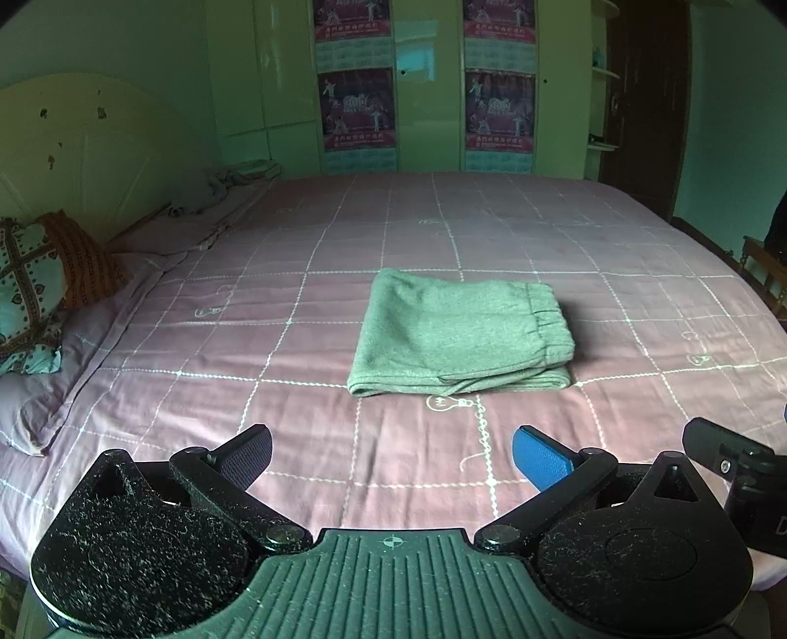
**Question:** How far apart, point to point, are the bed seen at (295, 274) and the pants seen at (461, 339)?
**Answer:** Around 39.4 cm.

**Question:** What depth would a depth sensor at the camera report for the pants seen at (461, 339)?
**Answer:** 53.2 cm.

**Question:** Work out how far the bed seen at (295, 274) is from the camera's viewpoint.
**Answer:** 74.5 cm.

